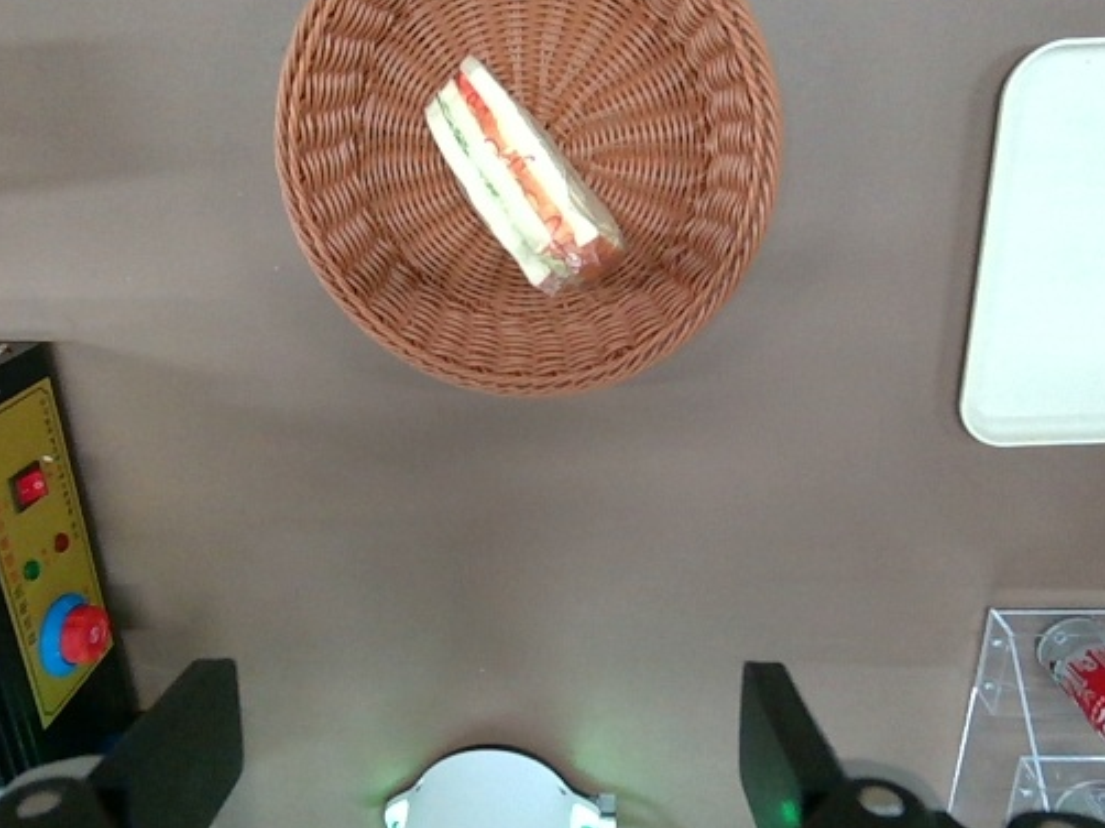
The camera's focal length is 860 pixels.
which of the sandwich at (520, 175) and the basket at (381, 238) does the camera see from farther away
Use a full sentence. Of the sandwich at (520, 175) and the basket at (381, 238), the more distant from the viewpoint is the basket.
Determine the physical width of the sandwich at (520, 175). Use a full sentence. The physical width of the sandwich at (520, 175) comes out to 5.5 cm.
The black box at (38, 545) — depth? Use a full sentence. Looking through the camera, the black box at (38, 545) is about 59.2 cm away.
